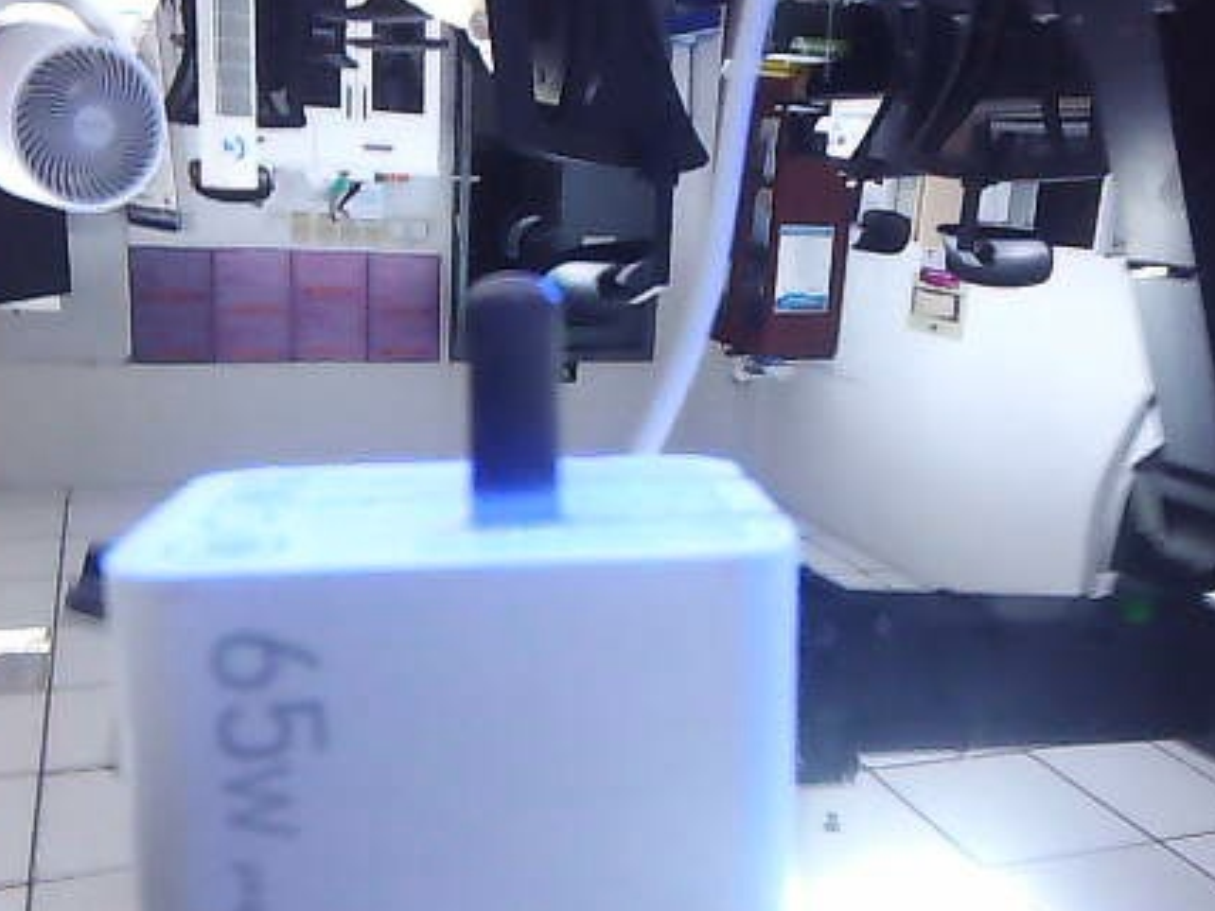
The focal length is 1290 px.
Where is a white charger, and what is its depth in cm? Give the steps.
Pixel: (458, 781)
Opposite edges: (126, 715), (796, 715)
Span in the image = 796 − 126 = 670 px
Physical span ≈ 4.1 cm
Depth = focal length × physical span / span in the image = 1290 × 4.1 / 670 = 7.9 cm
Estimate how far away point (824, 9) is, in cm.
549.3
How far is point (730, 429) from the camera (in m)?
6.800
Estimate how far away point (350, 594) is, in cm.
7.7
